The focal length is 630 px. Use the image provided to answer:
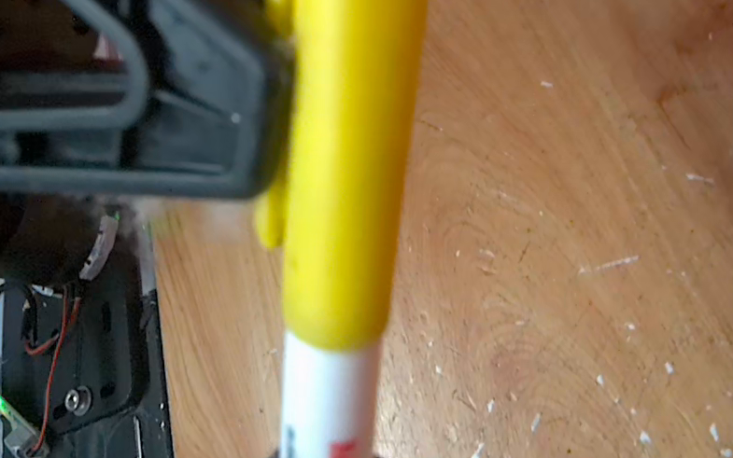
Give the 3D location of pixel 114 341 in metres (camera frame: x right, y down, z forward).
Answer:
(-0.136, 0.054, 0.337)

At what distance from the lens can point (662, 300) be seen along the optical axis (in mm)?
236

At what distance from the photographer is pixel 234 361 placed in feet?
1.013

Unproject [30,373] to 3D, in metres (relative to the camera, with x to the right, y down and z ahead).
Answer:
(-0.193, 0.075, 0.359)

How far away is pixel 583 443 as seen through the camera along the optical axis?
238 mm

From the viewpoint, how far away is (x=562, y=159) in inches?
10.23

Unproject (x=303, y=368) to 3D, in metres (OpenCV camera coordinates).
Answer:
(-0.006, 0.012, 0.063)

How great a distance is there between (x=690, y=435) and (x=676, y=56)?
12.9 cm

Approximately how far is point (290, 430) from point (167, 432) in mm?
278

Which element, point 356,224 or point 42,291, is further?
point 42,291

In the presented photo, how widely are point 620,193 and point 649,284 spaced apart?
33 mm

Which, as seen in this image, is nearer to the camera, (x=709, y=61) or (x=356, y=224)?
(x=356, y=224)

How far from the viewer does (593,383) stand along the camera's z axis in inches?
9.46

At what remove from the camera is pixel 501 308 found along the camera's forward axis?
259 mm

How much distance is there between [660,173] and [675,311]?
0.047 m

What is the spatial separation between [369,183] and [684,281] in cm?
21.2

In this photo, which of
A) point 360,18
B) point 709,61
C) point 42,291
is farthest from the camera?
point 42,291

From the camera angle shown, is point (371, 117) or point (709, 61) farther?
point (709, 61)

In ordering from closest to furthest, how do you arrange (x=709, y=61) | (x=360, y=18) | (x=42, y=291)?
1. (x=360, y=18)
2. (x=709, y=61)
3. (x=42, y=291)

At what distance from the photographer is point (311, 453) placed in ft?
0.218

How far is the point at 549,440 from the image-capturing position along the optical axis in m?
0.243

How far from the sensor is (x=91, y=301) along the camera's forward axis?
0.349 metres

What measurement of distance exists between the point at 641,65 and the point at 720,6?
0.035 m
